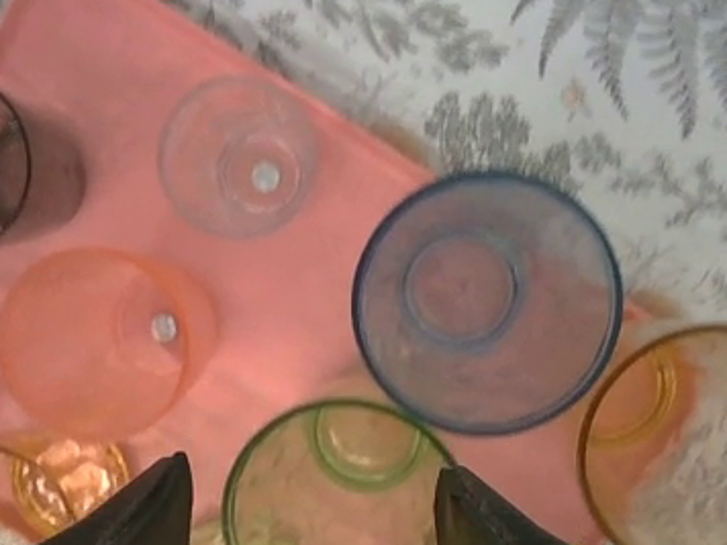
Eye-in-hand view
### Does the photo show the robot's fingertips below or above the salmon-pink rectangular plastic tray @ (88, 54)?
below

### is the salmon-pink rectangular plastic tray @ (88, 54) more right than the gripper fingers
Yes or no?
no

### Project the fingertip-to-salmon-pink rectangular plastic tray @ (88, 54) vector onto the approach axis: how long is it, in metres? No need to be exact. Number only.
0.29

